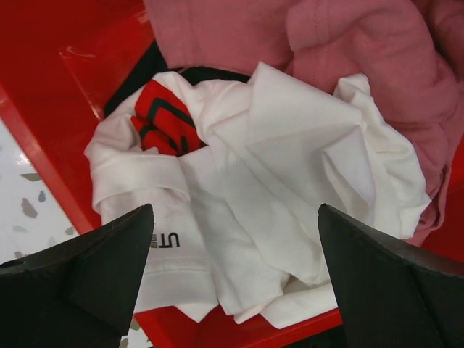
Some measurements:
Of the red plastic tray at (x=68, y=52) and the cloth at (x=254, y=188), the one closer to the gripper's fingertips is the cloth.
